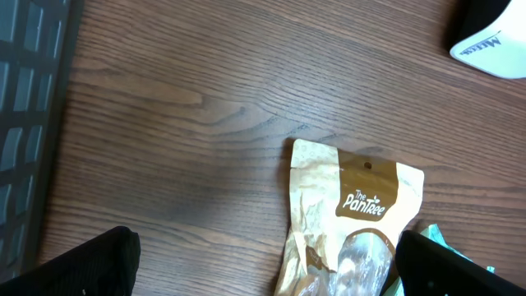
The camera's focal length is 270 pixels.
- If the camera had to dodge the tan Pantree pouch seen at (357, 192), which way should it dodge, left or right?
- left
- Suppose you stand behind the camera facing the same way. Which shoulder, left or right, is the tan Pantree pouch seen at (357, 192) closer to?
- right
